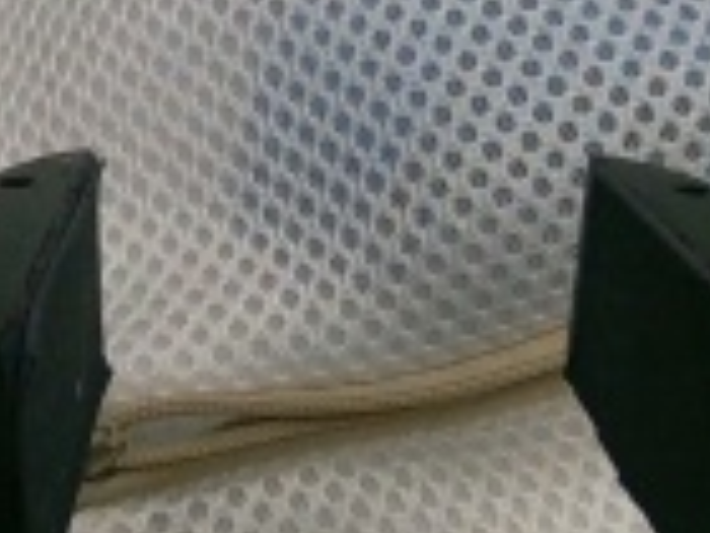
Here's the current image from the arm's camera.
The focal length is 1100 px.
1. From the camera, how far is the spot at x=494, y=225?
Estimated at 13.5 centimeters.
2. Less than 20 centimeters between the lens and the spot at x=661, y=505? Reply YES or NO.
YES
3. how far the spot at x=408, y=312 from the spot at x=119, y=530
Close to 4.3 centimeters.
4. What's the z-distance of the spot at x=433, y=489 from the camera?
Somewhere near 13.9 centimeters.
